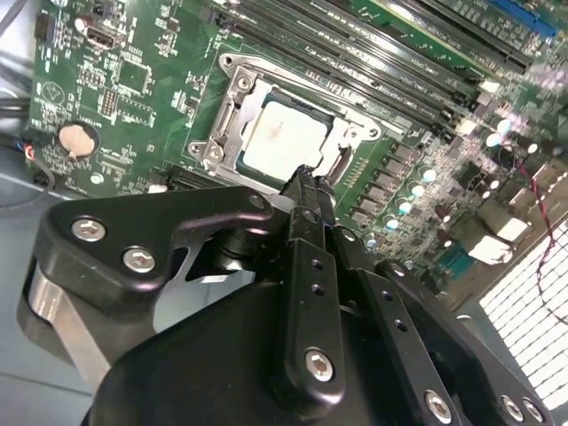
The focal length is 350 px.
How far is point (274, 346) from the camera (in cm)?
6.9
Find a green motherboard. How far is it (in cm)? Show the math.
Pixel: (413, 95)
Edges: (51, 137), (557, 137)
Size in pixels = 557 − 51 = 506 px
Real size ≈ 31.1 cm
Distance from the camera = focal length × real size ÷ size in pixels = 350 × 31.1 ÷ 506 = 21.5 cm
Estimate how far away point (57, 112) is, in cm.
20.5
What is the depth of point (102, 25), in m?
0.18
